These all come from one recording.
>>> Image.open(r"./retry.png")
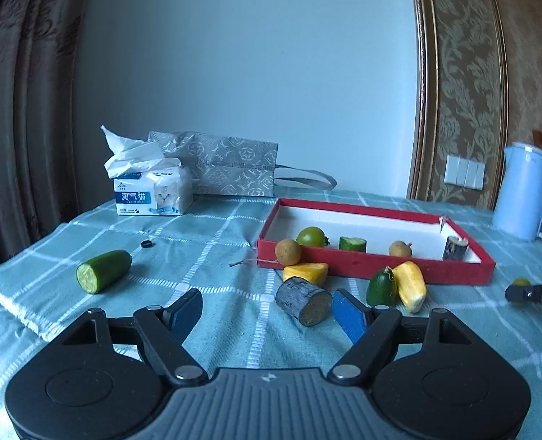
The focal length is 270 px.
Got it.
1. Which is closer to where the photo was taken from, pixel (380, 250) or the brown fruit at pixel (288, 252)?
The brown fruit at pixel (288, 252)
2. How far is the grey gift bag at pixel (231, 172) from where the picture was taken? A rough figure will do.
Around 55 cm
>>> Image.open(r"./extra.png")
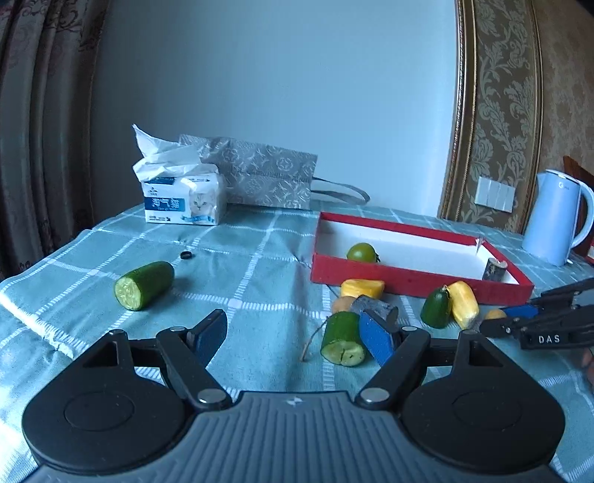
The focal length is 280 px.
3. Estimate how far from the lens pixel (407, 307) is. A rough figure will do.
Around 27 cm
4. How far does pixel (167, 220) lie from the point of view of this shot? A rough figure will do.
Around 42 cm
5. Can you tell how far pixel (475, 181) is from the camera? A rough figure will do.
Around 72 cm
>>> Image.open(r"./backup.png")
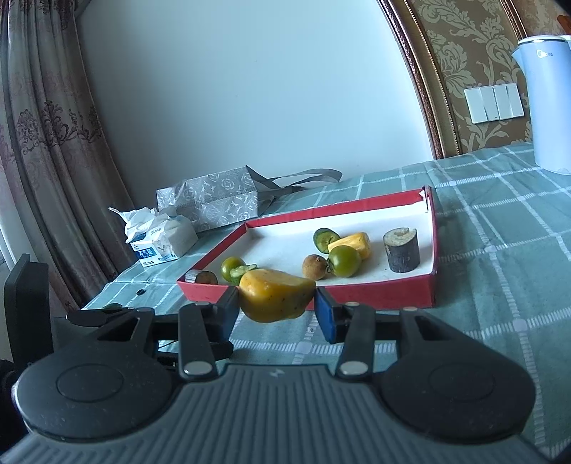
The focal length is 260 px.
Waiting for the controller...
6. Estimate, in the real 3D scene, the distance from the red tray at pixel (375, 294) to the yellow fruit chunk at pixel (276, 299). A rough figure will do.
Around 11 cm
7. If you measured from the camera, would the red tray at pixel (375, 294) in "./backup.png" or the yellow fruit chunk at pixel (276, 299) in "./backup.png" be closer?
The yellow fruit chunk
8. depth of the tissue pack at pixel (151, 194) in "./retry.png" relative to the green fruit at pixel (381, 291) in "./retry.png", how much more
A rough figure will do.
Around 20 cm
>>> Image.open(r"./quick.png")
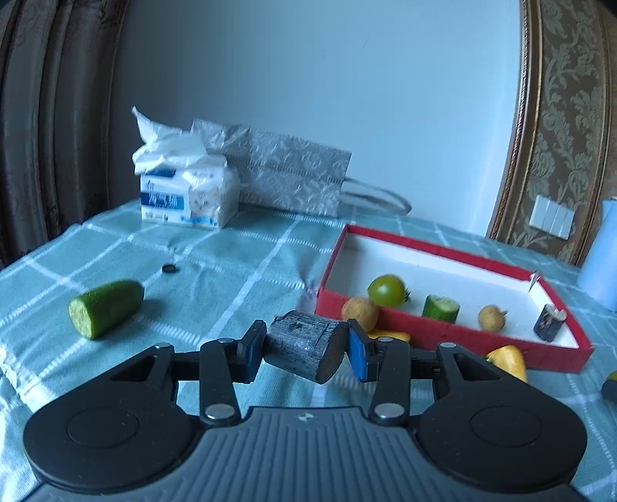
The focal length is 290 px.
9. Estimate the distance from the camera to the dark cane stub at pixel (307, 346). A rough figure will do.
Around 12 cm
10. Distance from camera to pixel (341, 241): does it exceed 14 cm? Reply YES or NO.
YES
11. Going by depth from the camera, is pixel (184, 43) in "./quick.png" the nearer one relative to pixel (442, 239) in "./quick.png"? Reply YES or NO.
NO
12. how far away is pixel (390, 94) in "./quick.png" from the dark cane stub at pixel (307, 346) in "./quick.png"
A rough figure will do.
Around 73 cm
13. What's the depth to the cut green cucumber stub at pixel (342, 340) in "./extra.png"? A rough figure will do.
Around 18 cm
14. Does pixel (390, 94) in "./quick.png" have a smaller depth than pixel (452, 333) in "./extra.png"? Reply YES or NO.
NO
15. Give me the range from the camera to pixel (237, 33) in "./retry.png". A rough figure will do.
Around 72 cm
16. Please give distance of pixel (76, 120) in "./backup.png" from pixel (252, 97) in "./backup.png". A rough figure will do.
Around 81 cm
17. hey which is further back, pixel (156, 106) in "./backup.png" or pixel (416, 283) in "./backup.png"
Pixel (156, 106) in "./backup.png"
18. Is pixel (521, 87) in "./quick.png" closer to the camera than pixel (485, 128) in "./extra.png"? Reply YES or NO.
YES
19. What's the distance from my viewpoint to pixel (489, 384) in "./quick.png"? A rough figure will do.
Around 6 cm
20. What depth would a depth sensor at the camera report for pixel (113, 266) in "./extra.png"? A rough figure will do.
Around 28 cm
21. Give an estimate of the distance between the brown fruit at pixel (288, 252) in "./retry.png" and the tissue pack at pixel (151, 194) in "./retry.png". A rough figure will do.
Around 28 cm
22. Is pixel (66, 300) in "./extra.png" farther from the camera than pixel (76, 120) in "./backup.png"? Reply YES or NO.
NO
